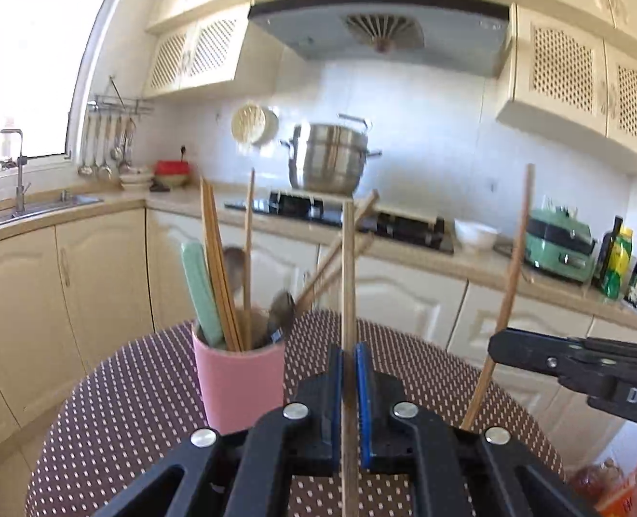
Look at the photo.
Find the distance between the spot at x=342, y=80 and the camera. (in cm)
I'd estimate 121.1 centimetres.
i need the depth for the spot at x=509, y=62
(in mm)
Roughly 674 millimetres.
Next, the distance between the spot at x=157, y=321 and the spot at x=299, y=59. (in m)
1.446 metres
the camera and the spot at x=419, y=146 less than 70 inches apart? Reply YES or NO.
YES
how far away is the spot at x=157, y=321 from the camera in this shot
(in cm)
Roughly 123.2 centimetres.
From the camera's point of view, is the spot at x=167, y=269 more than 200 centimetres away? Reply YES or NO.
NO
